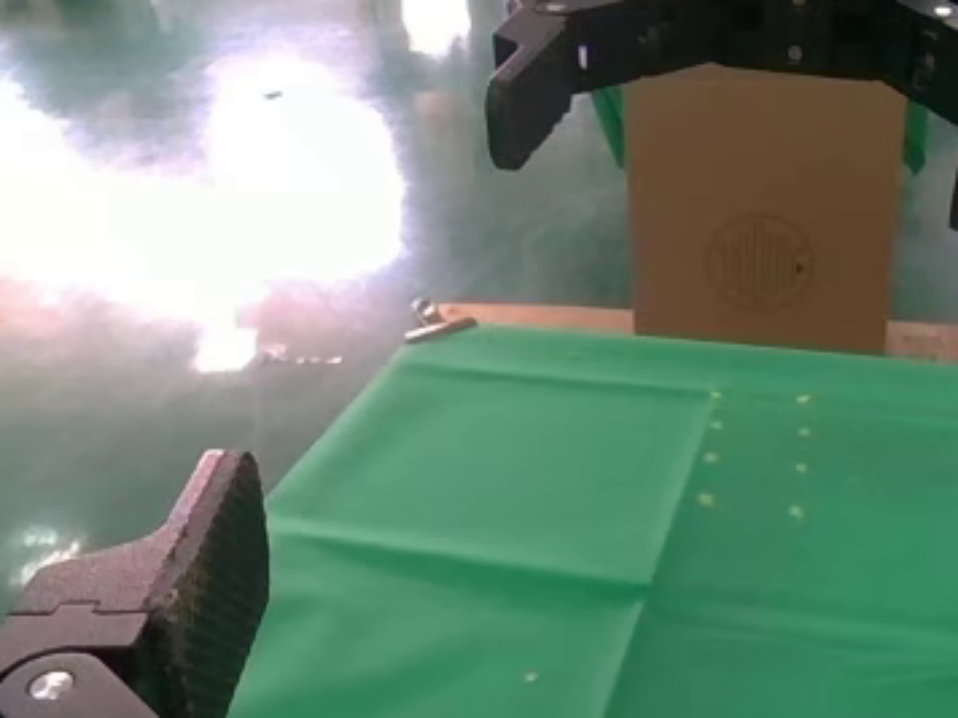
0.092 m of clearance, enough for the round stamp @ [760, 262]?
A) No
B) Yes
A)
What's the distance from my viewpoint to the round stamp @ [760, 262]?
A) 1.5 m
B) 1.0 m
A)
